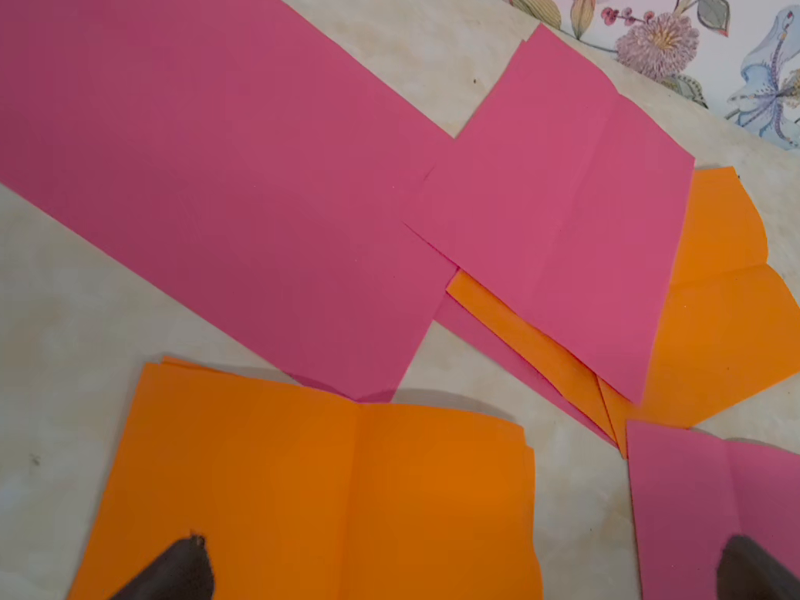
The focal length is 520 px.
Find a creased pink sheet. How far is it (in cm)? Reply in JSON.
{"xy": [109, 69], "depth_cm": 28.5}
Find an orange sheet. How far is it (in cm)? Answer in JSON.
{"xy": [362, 513], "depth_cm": 25.1}
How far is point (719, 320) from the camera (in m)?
0.463
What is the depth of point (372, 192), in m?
0.338
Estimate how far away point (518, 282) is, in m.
0.365
